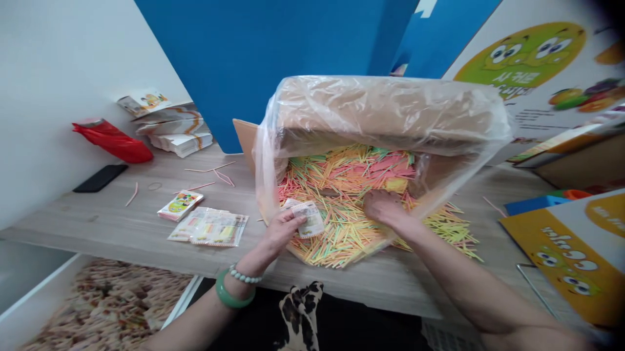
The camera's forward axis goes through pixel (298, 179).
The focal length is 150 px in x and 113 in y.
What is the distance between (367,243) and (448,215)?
0.293m

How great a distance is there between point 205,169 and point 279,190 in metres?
0.341

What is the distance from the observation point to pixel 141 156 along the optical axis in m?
0.584

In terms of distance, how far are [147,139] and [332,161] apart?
0.811 m

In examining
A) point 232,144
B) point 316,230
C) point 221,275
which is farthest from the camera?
point 232,144

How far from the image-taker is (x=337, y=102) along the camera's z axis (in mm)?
259

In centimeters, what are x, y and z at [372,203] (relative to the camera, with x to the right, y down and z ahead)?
(18.4, 7.8, 37.9)

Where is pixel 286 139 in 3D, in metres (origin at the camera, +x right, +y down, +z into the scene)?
(-0.024, -0.103, 0.294)

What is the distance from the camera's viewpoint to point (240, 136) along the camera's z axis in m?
0.369

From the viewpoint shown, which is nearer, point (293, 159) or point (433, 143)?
point (433, 143)

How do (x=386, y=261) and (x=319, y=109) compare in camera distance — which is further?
(x=386, y=261)

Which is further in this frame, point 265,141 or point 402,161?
point 402,161

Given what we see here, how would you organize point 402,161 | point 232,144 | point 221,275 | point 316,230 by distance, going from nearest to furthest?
point 221,275
point 316,230
point 402,161
point 232,144

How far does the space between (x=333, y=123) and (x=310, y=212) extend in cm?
24.1

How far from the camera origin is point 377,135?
282mm

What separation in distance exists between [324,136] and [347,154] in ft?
0.694

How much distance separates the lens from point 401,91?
24.3cm

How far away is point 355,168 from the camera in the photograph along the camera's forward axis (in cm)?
47.8

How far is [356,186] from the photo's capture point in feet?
1.564

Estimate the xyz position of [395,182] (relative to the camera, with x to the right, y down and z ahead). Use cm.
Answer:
(29.3, 1.3, 46.2)

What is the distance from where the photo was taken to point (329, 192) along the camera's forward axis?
477 mm

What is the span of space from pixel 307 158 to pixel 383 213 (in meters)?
0.298

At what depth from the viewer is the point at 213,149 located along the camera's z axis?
692mm
